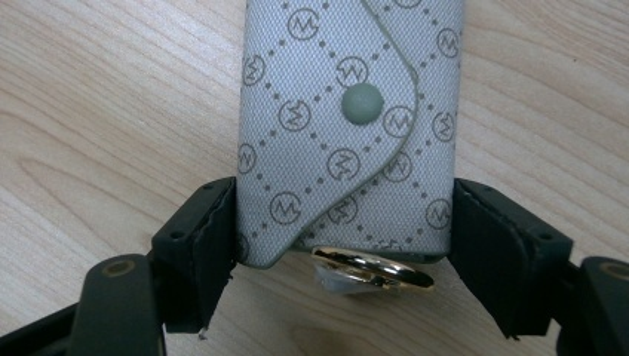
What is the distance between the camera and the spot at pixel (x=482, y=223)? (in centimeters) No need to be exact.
7 centimeters.
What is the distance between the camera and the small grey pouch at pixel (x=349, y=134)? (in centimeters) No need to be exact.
7 centimeters.
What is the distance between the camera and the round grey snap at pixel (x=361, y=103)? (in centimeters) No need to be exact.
7 centimeters.
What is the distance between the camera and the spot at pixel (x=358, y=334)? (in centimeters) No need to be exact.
11 centimeters.
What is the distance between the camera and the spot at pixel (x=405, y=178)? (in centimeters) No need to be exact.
8 centimeters.
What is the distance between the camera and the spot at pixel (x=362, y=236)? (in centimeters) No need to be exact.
8 centimeters.
